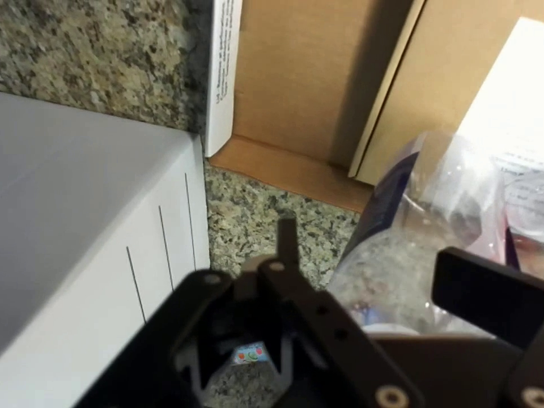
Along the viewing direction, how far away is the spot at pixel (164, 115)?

roughly 0.342 m

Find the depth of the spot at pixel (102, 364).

roughly 0.271 m

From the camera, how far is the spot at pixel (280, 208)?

roughly 0.372 m

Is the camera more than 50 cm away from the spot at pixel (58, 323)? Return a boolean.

false

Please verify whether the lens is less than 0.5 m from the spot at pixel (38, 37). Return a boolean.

true

